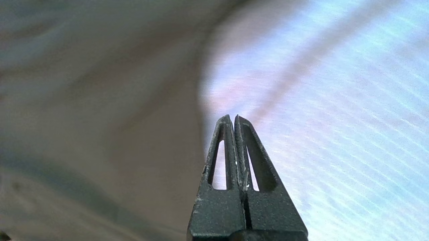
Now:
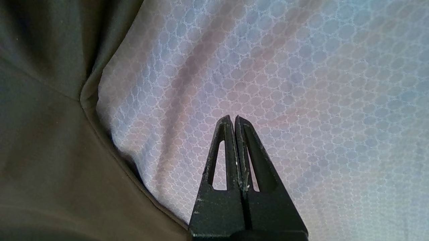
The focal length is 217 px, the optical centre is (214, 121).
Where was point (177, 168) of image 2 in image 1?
hidden
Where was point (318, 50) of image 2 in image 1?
out of view
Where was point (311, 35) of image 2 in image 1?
out of view
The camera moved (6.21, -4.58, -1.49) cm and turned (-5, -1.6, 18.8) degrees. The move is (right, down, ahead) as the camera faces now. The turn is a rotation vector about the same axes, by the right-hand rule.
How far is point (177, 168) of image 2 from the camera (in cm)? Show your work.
Match in image 1: hidden, so can't triangulate
Estimated depth ≈ 19.3 cm
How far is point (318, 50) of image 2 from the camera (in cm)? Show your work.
Match in image 1: out of view, so can't triangulate
Estimated depth ≈ 13.2 cm
